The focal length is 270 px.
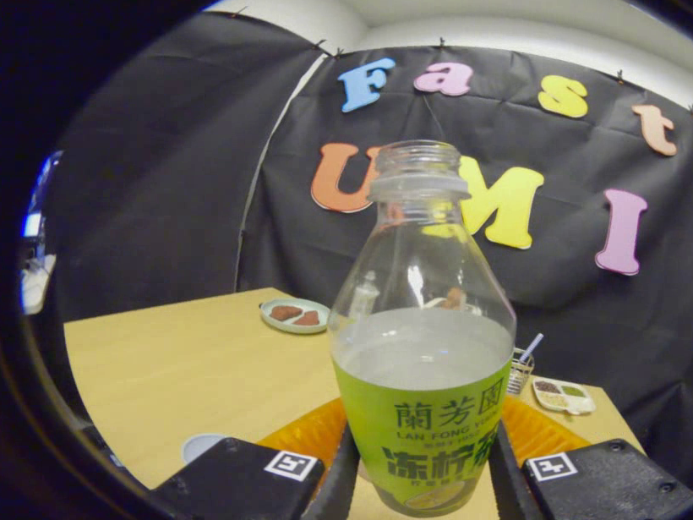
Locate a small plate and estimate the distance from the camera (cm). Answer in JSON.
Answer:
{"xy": [296, 314], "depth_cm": 75.7}

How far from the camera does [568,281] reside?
0.558m

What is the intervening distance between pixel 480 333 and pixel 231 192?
118.5cm

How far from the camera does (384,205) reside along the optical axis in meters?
0.098

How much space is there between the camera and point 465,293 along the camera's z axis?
7.7 cm

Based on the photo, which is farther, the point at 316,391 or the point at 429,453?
the point at 316,391

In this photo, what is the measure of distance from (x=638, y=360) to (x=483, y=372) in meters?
0.889

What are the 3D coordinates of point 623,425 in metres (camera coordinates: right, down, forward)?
(0.559, 0.420, 0.229)

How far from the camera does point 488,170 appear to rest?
2.308 feet

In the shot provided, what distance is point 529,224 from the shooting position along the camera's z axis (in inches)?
25.00

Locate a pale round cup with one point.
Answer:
(204, 445)

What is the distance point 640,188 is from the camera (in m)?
0.419

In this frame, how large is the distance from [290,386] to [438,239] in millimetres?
460

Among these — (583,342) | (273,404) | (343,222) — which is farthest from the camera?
(343,222)

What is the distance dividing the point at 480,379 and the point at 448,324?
0.90 inches

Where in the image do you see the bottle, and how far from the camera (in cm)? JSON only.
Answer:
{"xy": [422, 344], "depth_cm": 7.2}

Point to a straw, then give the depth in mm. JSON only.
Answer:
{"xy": [534, 343], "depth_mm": 471}

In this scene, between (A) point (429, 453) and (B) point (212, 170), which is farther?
(B) point (212, 170)

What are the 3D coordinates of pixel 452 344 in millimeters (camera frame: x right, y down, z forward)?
(30, 28, 71)

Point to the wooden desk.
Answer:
(193, 370)

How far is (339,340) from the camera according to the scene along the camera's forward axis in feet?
0.292

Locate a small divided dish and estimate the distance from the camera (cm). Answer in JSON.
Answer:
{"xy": [564, 396], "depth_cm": 38.0}

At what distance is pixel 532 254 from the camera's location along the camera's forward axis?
0.627 meters
